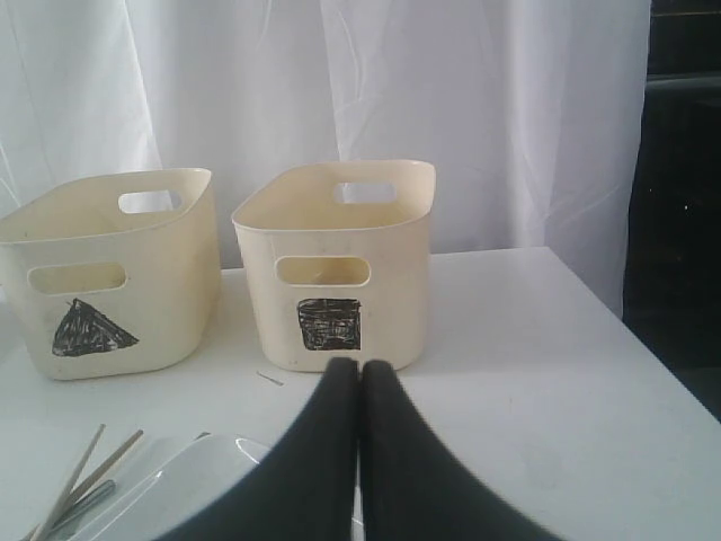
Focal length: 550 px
Tell me the sideways distance I'd have to cover to line up with the plate at pixel (x=193, y=486). [cm] The lateral move that lines the hand up with the plate at pixel (x=193, y=486) is 11.7 centimetres left.
What advance is still needed to bring the fingertips level with the square bin at pixel (x=339, y=254), in cm? The approach-axis offset between the TCP and the square bin at pixel (x=339, y=254) is 32.7 centimetres.
Relative to the hand, does the square bin at pixel (x=339, y=254) fall on the left or right? To bring the tool in line with the square bin at pixel (x=339, y=254), nudge it left.
Tell me how much farther the gripper must advance to line up with the plate at pixel (x=193, y=486). [cm] The approach depth from the fingertips to the plate at pixel (x=193, y=486) is about 22.0 centimetres.
How far up or down in the gripper frame must the TCP shift to be aligned with the plate at pixel (x=193, y=486), in cm? In the tool frame, the up-or-down offset from the tool line to the plate at pixel (x=193, y=486) is 22.9 centimetres down.
